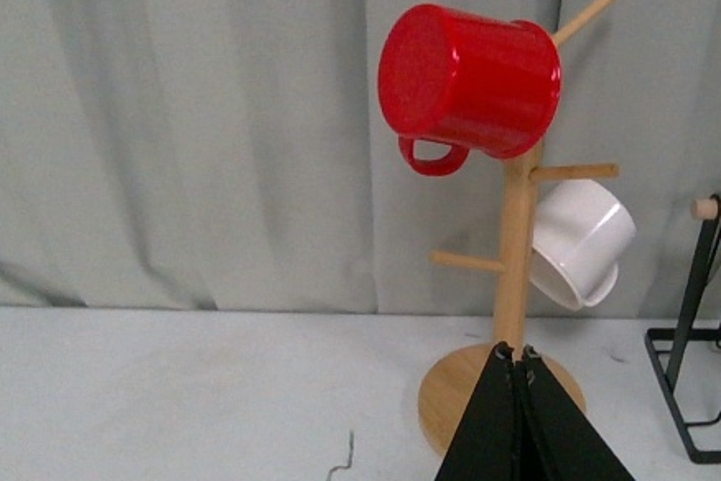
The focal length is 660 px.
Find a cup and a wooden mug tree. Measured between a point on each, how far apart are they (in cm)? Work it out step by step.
Cup: at (468, 83), depth ≈ 30.8 cm
Wooden mug tree: at (446, 387), depth ≈ 50.4 cm
Difference across the image ≈ 19.5 cm
Depth difference = 50.4 − 30.8 = 19.6 cm
Straight-line distance = √(difference across the image² + depth difference²) = √(19.5² + 19.6²) = 27.6 cm
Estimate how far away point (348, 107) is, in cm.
46.3
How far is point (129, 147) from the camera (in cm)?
47.9
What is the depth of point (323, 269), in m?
0.550
